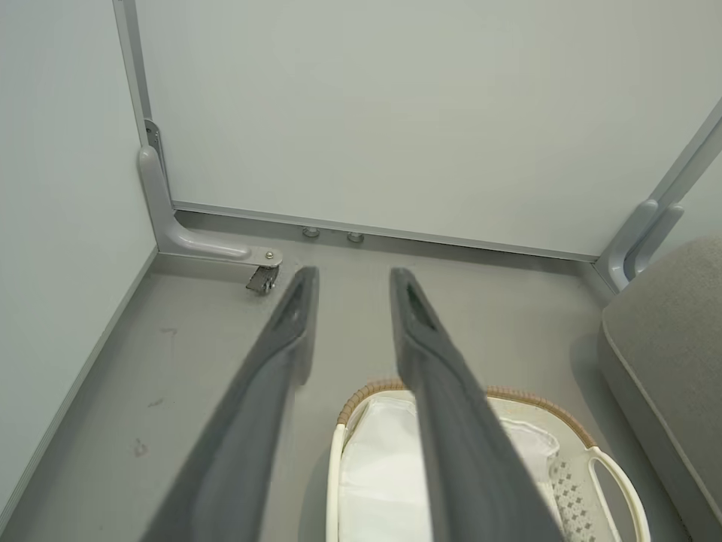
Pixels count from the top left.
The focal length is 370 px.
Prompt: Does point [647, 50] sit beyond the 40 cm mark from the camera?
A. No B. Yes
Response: B

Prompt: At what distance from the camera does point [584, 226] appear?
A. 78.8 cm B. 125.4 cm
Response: A

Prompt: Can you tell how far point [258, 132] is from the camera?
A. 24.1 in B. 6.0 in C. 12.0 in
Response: A

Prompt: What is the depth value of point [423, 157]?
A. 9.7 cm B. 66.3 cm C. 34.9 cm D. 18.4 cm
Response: B

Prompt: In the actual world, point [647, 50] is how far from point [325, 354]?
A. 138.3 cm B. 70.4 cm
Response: B

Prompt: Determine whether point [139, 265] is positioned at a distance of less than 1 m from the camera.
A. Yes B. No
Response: A

